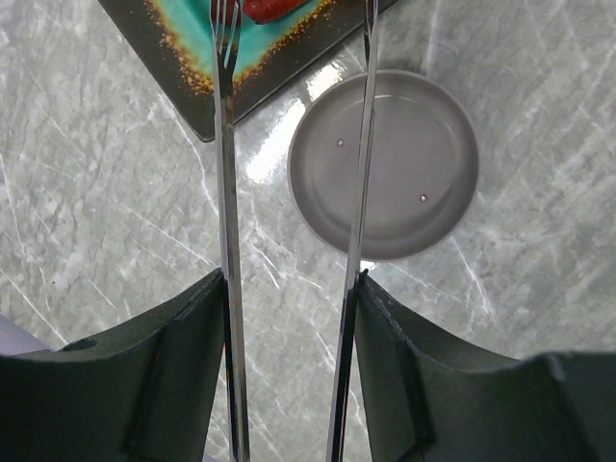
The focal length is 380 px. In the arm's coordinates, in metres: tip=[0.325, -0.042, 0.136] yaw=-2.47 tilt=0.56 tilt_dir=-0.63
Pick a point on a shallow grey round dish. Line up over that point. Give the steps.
Shallow grey round dish: pixel (424, 168)
Spot straight below the gripper: (326, 205)
Error right in the image: about 0.061 m
Error up in the image: about 0.025 m
Image right, in the arm's axes = (cos(yaw), sin(yaw)) = (cos(-2.47), sin(-2.47)) = (-0.783, -0.622)
Image up, in the arm's axes = (-sin(yaw), cos(yaw)) = (0.622, -0.783)
Move = error right * image right + error up * image up = 0.061 * (-0.783, -0.622) + 0.025 * (0.622, -0.783) = (-0.032, -0.058) m
Target = tip + move = (0.325, -0.042) + (-0.032, -0.058) = (0.293, -0.100) m
Distance to move = sqrt((-0.032)^2 + (-0.058)^2) = 0.066 m
Lined up before moving (within 0.02 m)? 0.066 >= 0.02, so no
